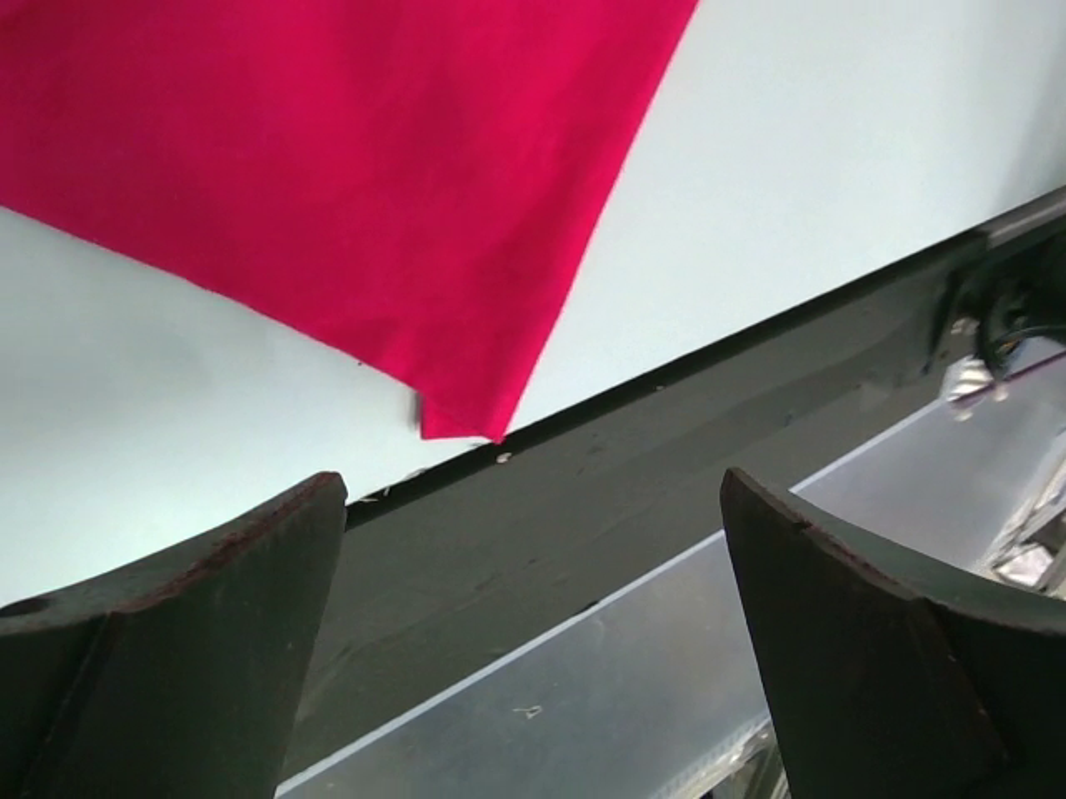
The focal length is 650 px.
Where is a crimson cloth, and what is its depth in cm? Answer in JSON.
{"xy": [387, 173], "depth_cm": 16.3}
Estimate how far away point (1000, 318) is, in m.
0.384
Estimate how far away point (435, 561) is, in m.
0.252
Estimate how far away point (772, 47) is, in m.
0.212
